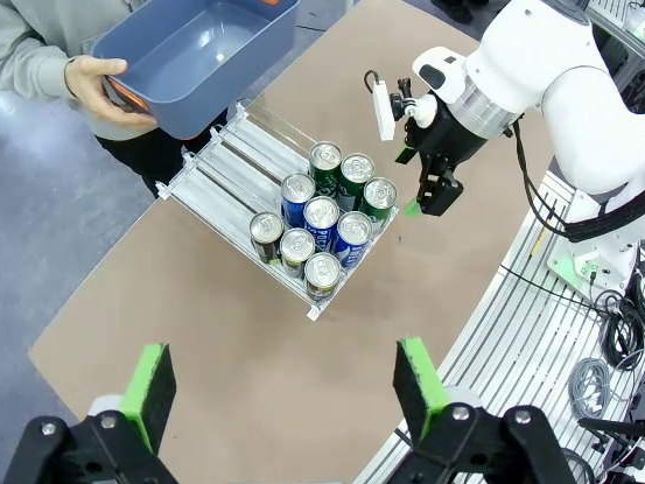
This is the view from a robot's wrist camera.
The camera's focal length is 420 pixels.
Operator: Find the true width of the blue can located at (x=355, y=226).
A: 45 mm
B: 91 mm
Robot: A
